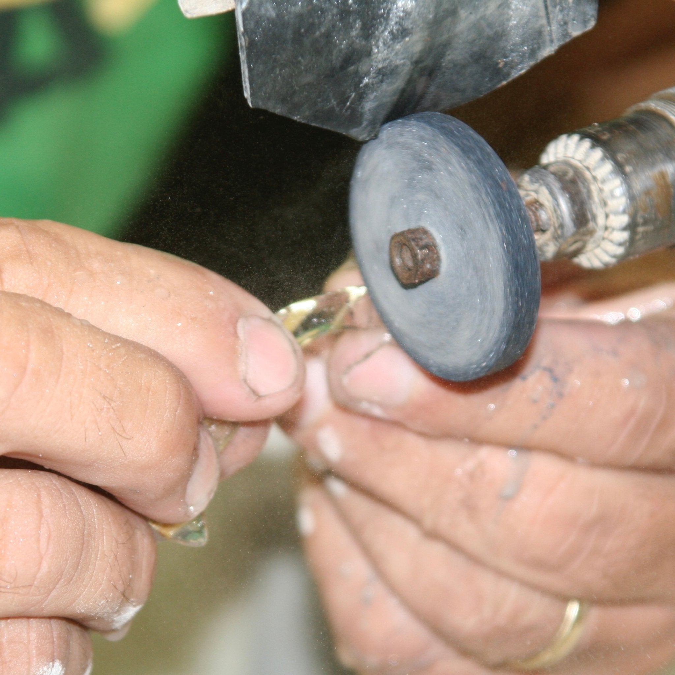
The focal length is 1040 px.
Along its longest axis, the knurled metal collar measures 0.7 in.
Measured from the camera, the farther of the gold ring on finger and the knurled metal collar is the gold ring on finger.
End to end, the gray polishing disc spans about 1.3 in.
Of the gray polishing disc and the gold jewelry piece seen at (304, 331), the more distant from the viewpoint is the gold jewelry piece.
